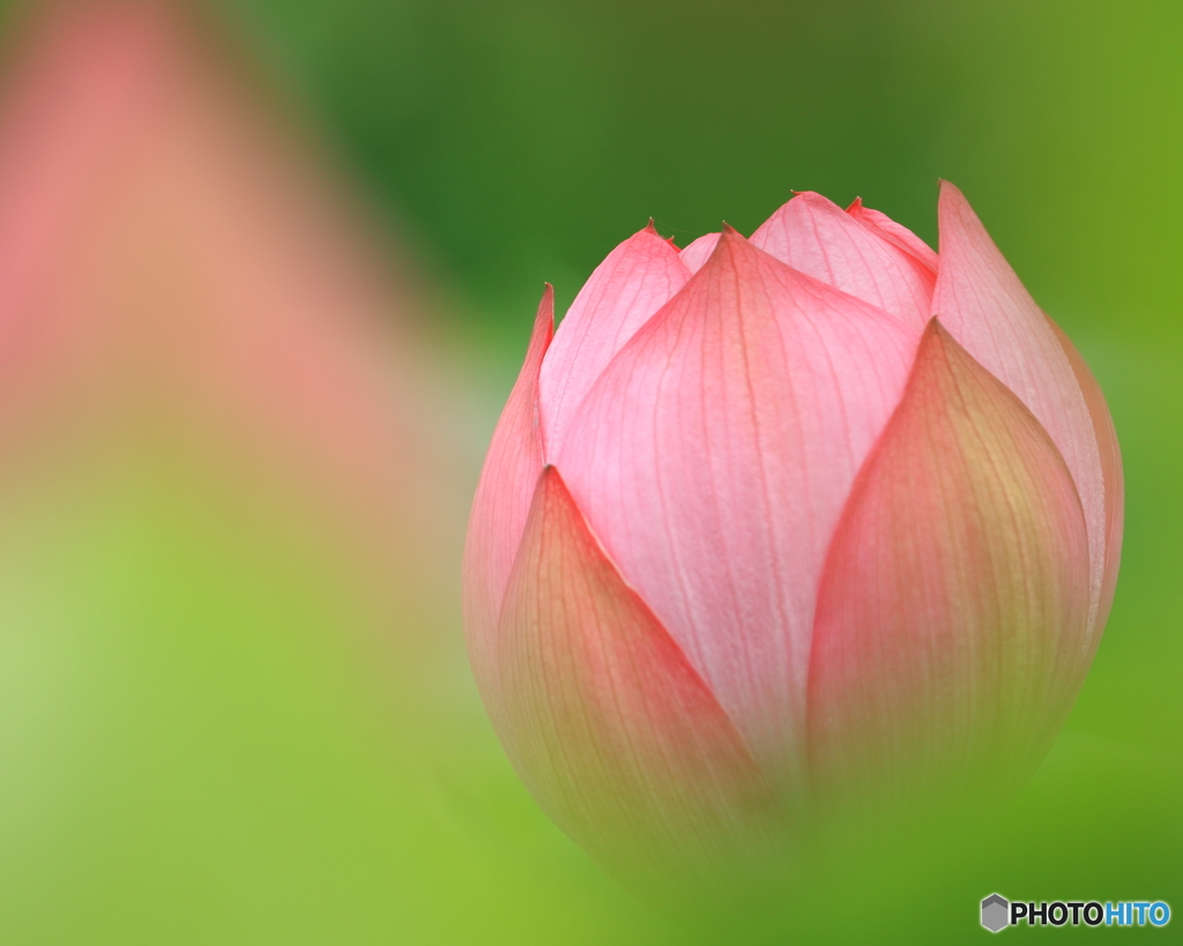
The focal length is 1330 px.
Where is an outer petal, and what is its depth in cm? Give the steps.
Location: (736, 471)
Opposite edges: (754, 250), (779, 789)
Size in pixels = √((779 − 754)² + (789 − 250)²) = 540 px
Physical size ≈ 7.5 cm
Distance = focal length × physical size / size in pixels = 1330 × 7.5 / 540 = 18.5 cm
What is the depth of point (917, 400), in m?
0.180
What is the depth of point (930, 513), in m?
0.177
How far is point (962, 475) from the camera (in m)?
0.179
